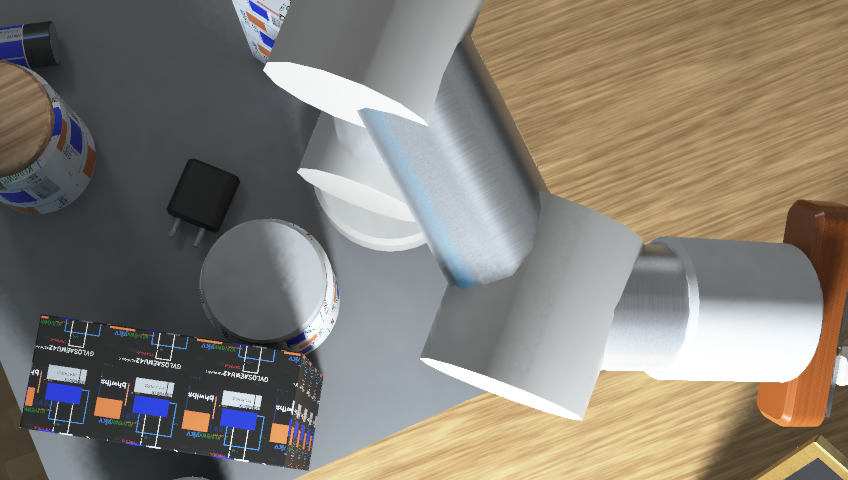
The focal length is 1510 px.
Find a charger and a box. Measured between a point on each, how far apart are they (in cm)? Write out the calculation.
Charger: at (202, 197), depth: about 107.7 cm
Box: at (172, 392), depth: about 87.2 cm
Gap in the image plane: about 11.9 cm
Depth gap = 107.7 - 87.2 = 20.5 cm
Distance = sqrt(gap in the image plane^2 + depth gap^2) = sqrt(11.9^2 + 20.5^2) = 23.7 cm
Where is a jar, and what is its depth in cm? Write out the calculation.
Pixel: (270, 287)
Opposite edges: (201, 271), (339, 295)
Size in pixels = sqrt((339 - 201)^2 + (295 - 271)^2) = 140 px
Physical size: about 9.4 cm
Distance from the camera = focal length * physical size / size in pixels = 1510 * 9.4 / 140 = 101.4 cm
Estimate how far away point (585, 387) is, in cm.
72.4
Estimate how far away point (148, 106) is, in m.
1.106
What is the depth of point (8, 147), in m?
0.966
